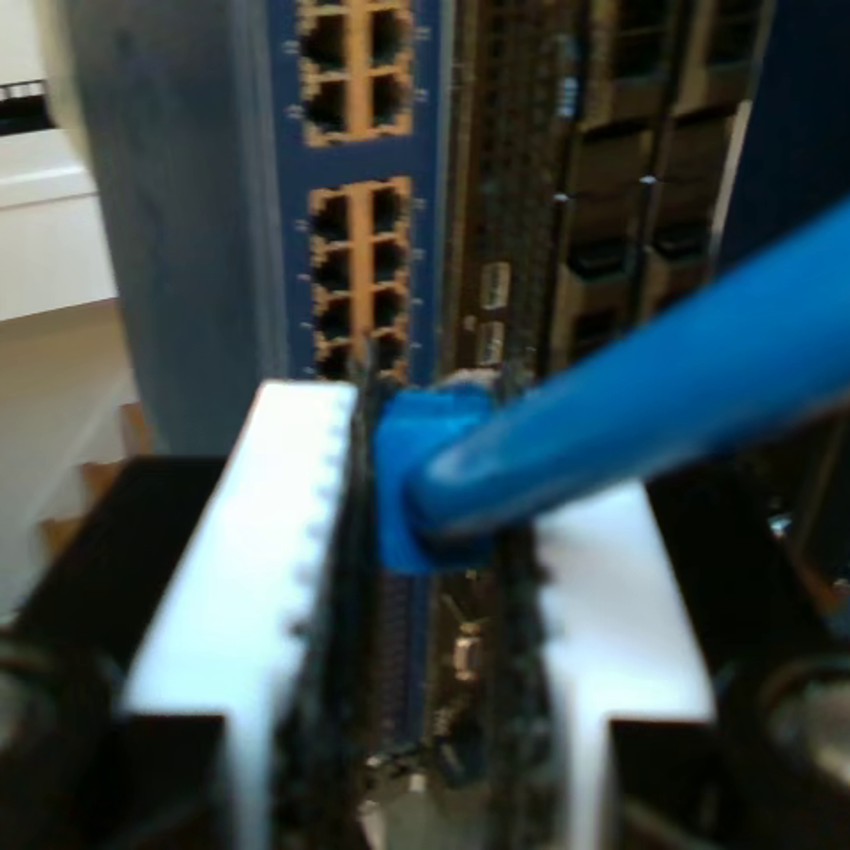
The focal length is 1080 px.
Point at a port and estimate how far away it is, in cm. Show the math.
Pixel: (328, 105)
Edges: (324, 82), (324, 131)
Apparent span = 131 - 82 = 49 px
Physical span ~ 1.1 cm
Depth = focal length * physical span / apparent span = 1080 * 1.1 / 49 = 24.2 cm
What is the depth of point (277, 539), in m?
0.084
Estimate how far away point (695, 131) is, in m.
0.279
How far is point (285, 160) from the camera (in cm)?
24.3
